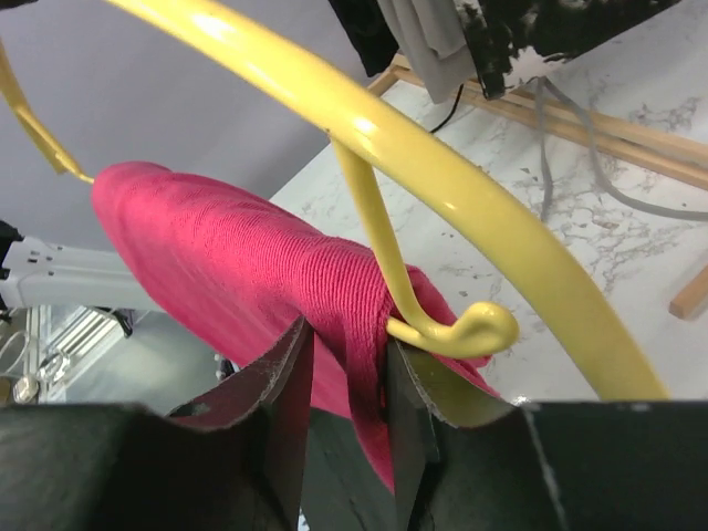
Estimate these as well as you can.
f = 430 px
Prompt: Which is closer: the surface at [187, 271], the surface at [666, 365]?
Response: surface at [187, 271]

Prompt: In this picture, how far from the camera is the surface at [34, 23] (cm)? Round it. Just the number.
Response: 55

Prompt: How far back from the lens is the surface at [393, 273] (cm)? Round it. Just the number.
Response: 11

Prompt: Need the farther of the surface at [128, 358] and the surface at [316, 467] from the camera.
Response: surface at [128, 358]

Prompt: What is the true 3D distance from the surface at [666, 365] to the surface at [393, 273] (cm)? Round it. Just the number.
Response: 39

